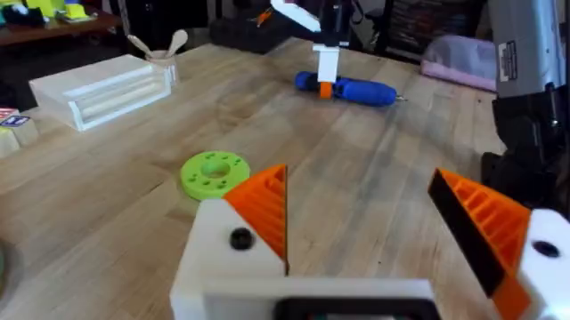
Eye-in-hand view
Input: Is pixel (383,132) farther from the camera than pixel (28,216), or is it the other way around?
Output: Pixel (383,132)
